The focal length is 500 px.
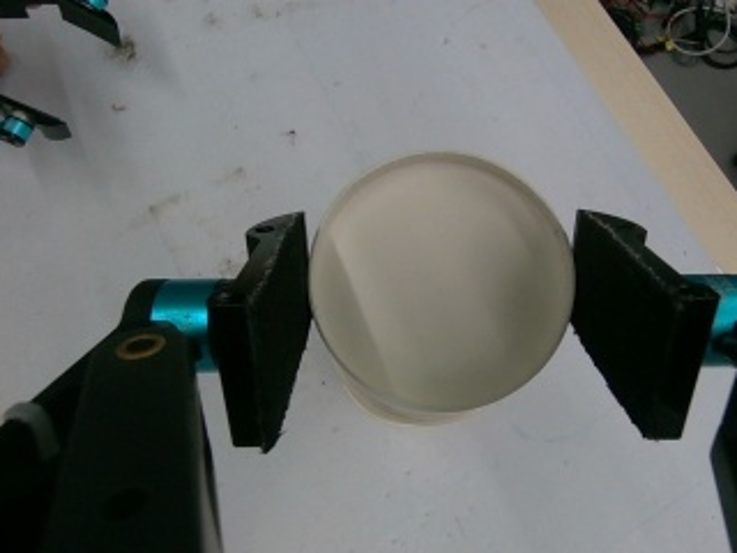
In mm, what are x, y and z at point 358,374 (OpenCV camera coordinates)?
(-2, 20, 101)

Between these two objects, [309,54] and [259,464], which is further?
[309,54]

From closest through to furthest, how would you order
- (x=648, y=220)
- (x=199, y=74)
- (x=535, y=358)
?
(x=535, y=358), (x=648, y=220), (x=199, y=74)

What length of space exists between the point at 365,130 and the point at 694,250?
0.896 ft

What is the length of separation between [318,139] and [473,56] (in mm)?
151

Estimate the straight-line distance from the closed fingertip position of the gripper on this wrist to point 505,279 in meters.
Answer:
0.016

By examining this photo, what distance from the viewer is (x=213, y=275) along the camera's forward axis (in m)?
0.367

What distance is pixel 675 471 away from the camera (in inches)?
12.94

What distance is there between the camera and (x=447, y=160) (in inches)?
4.37

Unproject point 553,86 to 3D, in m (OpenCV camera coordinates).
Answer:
(0.156, -0.159, 0.409)

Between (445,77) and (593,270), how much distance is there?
35.3cm

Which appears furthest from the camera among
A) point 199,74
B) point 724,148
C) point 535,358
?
point 724,148

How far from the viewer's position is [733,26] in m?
1.204

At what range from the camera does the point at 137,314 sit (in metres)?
0.083

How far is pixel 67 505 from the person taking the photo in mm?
49

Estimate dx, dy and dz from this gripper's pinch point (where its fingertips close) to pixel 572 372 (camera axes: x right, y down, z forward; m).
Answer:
(0.130, 0.062, 0.238)

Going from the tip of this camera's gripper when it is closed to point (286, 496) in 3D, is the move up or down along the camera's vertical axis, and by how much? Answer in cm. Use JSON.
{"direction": "down", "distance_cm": 13.5}

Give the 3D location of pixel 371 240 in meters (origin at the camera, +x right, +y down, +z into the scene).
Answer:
(0.001, -0.008, 0.109)

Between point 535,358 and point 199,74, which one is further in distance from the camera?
point 199,74

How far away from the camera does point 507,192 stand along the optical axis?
0.109m

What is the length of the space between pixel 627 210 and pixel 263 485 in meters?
0.332

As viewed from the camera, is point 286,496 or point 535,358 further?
point 286,496

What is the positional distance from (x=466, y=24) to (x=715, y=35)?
117.5 cm

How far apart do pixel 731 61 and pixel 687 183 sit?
111.4 cm

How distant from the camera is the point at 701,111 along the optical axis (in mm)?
1147

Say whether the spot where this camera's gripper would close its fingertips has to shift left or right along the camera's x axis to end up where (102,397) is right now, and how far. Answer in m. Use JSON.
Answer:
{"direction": "left", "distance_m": 0.048}

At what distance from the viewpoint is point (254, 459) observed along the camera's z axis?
0.332m
